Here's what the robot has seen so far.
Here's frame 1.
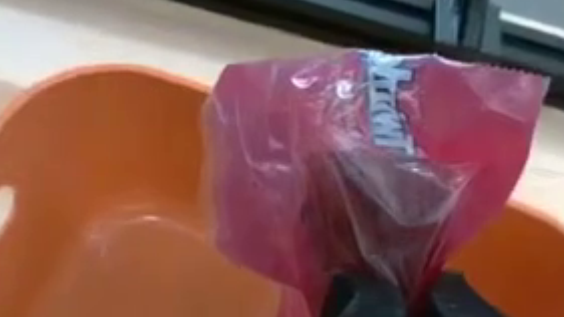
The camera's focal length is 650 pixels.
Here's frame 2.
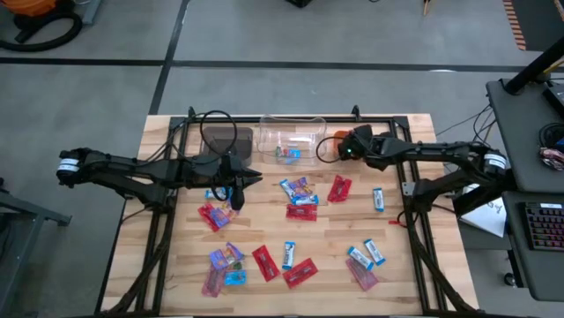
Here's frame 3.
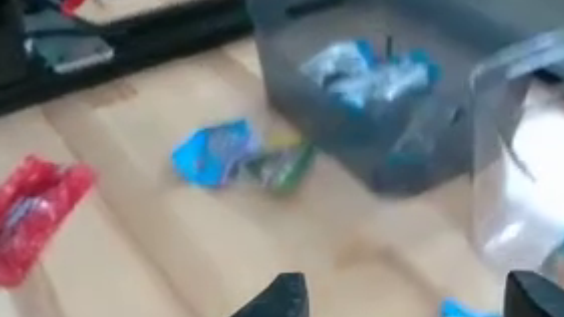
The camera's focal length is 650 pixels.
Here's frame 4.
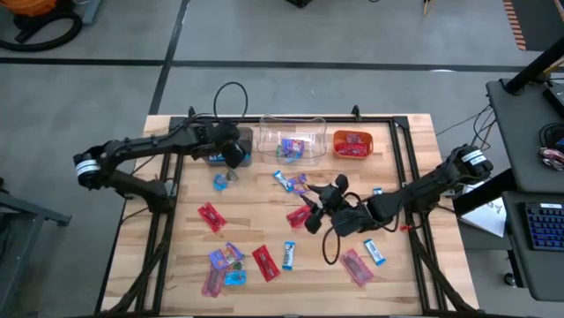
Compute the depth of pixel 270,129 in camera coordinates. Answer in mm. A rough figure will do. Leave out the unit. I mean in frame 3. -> 507
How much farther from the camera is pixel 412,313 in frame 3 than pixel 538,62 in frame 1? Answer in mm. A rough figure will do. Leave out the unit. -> 110
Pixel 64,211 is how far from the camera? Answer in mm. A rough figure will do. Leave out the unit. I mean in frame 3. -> 443
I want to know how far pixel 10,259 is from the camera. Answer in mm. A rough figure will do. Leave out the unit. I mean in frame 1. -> 173
